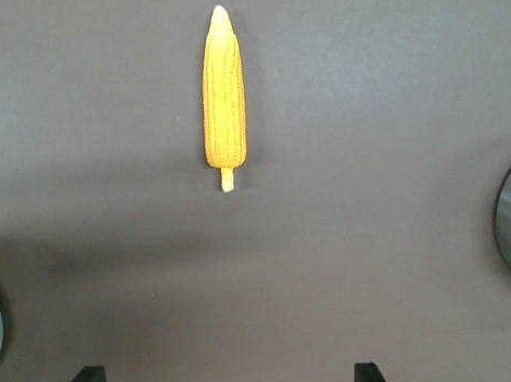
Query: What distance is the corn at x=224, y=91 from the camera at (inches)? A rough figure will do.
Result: Roughly 18 inches.
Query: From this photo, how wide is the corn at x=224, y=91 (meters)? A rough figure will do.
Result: Close to 0.04 meters.
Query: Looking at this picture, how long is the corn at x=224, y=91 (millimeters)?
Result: close to 204 millimeters
